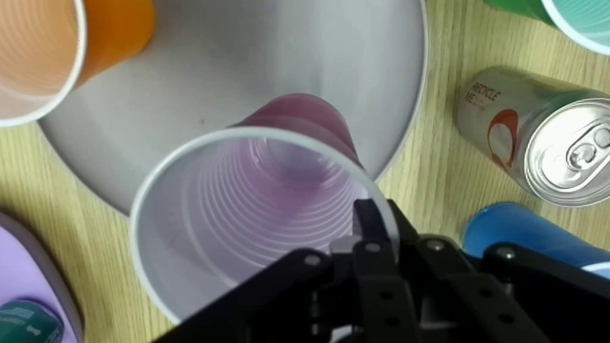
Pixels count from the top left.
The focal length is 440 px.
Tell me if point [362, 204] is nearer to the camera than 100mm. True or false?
False
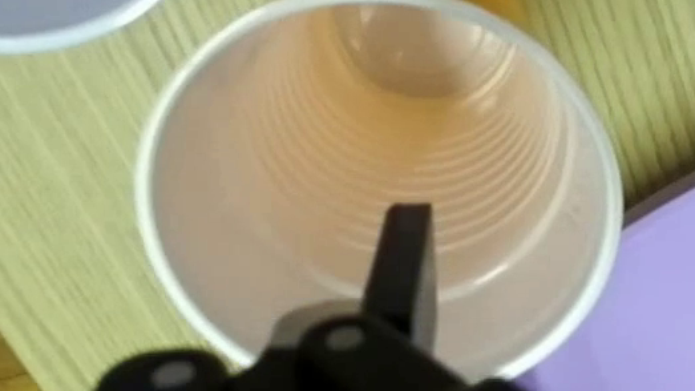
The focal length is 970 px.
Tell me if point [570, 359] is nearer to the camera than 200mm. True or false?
False
